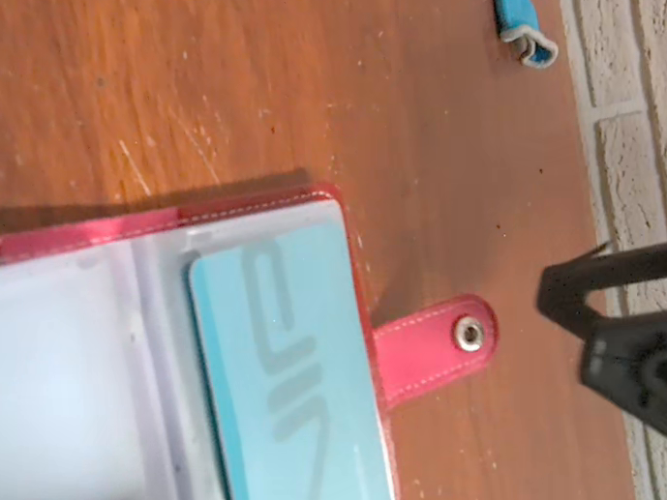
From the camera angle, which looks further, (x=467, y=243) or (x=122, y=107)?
(x=467, y=243)

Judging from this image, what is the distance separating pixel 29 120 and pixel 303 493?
7.8 cm

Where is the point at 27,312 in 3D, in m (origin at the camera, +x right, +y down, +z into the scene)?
(-0.039, 0.007, 0.077)

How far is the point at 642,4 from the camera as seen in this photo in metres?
0.646

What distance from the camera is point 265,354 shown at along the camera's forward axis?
11.6cm

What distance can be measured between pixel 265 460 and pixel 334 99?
0.353ft

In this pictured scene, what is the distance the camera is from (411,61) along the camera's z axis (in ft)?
0.826

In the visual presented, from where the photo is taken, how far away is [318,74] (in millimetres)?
182

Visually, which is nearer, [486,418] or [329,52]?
[329,52]

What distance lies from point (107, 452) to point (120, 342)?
1.4cm

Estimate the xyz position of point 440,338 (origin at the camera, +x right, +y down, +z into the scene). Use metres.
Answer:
(0.028, 0.024, 0.188)

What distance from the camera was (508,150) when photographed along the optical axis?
0.370m

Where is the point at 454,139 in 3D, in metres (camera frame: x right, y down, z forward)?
(0.049, -0.043, 0.284)

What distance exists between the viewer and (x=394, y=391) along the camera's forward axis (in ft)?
0.579

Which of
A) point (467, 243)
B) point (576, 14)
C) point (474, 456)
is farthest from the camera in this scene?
point (576, 14)

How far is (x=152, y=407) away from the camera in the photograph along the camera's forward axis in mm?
93

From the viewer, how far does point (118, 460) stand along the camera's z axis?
86 mm

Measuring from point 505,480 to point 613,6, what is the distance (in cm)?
51.8

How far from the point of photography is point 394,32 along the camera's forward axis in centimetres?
24.0

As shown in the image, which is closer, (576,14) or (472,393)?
(472,393)

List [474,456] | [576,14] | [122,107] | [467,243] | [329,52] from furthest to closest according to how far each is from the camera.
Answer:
[576,14] > [467,243] > [474,456] > [329,52] > [122,107]

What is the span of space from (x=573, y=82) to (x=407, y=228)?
20.44 inches
